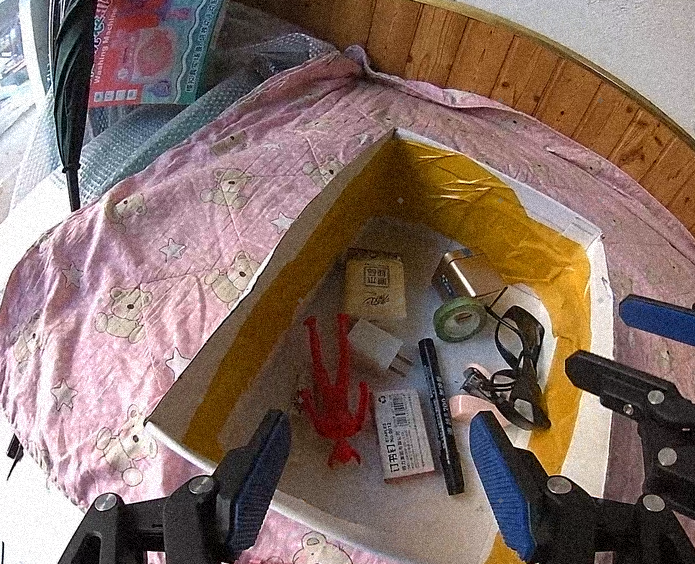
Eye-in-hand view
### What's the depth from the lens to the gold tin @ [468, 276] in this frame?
About 11.7 inches

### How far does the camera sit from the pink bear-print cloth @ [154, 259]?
About 12.7 inches

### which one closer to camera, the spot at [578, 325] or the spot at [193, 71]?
The spot at [578, 325]

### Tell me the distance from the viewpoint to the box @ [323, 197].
About 9.4 inches

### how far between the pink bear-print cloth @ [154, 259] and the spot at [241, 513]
About 12.7 inches

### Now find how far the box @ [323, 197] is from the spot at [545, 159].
About 20.9 inches

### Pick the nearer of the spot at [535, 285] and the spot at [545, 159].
The spot at [535, 285]

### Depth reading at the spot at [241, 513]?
About 2.6 inches

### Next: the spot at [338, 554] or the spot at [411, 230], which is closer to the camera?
The spot at [338, 554]

